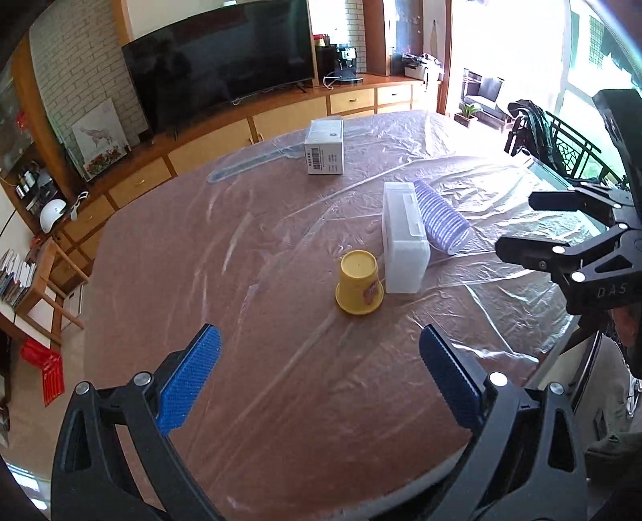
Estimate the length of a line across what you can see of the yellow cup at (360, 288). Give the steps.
Physical size ≈ 4.7 cm
Edge pixels: (356, 315), (366, 250)
Size in pixels = √((366 − 356)² + (315 − 250)²) = 66 px
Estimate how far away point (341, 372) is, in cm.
15.3
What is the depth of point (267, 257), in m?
0.219
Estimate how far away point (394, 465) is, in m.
0.110
